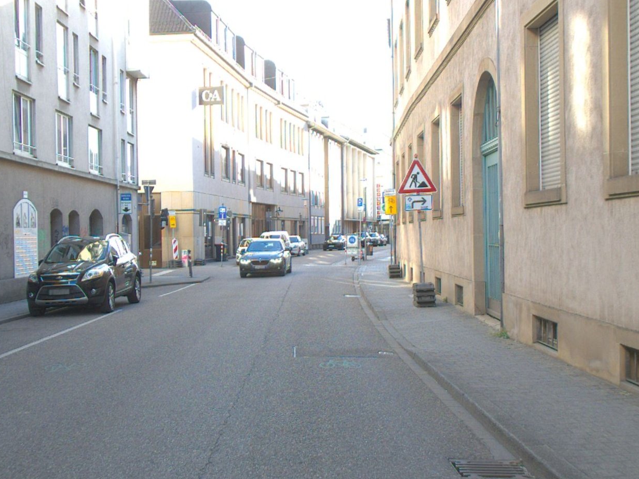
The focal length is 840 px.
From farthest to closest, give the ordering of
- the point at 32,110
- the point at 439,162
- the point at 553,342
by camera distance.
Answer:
the point at 32,110 > the point at 439,162 > the point at 553,342

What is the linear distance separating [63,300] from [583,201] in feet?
39.9

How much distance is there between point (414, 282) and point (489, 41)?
12797 mm

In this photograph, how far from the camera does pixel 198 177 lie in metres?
47.8

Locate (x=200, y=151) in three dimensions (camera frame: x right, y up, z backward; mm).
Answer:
(-6873, 4860, -48233)

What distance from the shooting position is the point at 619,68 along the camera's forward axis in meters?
8.16

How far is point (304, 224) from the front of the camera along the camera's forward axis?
80.0 meters

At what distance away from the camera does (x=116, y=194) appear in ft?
103

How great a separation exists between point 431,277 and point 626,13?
13.3m

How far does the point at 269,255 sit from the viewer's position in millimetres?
32778

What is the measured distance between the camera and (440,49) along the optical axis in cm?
1905

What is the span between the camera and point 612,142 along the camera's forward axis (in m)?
8.23

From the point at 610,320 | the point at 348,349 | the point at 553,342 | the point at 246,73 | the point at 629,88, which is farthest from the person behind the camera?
the point at 246,73

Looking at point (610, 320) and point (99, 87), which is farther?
point (99, 87)

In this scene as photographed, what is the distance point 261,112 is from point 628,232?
58937 millimetres

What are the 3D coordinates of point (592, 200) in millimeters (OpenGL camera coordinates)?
(2854, 393, -8860)

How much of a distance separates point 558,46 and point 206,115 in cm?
4115

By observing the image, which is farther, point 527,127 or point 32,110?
point 32,110

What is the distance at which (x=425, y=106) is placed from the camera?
21.8 metres

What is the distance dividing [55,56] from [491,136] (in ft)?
49.5

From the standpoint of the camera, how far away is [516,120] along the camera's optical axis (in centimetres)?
1163

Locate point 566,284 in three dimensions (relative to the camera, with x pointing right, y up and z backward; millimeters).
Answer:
(2816, -487, -9663)

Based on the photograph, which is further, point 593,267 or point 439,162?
point 439,162
